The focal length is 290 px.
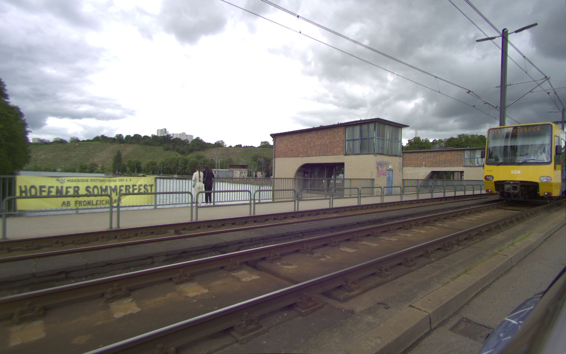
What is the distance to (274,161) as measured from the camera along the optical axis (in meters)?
30.3

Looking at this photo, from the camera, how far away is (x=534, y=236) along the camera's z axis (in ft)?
21.2

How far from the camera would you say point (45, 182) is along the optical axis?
9055 mm

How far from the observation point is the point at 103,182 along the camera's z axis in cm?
1007

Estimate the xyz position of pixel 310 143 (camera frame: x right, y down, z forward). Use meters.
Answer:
(2.85, -2.61, 26.24)

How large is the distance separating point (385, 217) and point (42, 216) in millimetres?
10242

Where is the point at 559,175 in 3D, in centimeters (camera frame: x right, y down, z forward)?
(1140, 9, 1191)

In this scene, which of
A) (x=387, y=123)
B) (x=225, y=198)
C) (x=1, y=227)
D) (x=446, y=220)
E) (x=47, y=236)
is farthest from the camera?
(x=387, y=123)

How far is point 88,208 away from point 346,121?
1823 cm

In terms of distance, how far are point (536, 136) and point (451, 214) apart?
22.3ft

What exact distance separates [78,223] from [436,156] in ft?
152

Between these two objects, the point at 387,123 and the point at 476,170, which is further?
the point at 476,170

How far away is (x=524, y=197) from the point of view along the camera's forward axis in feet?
45.6

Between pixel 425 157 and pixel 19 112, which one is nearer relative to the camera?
pixel 425 157

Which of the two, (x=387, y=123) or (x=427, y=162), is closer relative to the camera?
(x=387, y=123)

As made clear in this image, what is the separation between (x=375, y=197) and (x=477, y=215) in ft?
27.8

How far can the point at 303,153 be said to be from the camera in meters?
26.9

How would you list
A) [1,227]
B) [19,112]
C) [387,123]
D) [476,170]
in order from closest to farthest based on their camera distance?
[1,227] < [387,123] < [476,170] < [19,112]

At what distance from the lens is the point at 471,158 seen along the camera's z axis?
40.5 meters

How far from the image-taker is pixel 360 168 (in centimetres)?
2220

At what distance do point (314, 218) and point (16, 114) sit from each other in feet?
248

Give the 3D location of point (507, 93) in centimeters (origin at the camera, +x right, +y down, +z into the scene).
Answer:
(1322, -449, 1694)

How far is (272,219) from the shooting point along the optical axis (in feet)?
28.8
